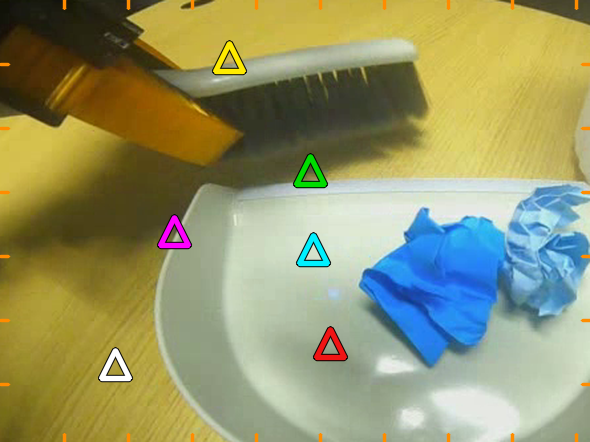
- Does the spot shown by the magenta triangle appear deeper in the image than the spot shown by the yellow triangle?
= No
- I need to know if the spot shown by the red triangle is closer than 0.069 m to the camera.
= No
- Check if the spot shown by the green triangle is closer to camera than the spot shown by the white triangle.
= No
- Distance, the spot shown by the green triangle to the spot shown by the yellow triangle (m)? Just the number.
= 0.206
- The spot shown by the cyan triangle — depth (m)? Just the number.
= 0.187
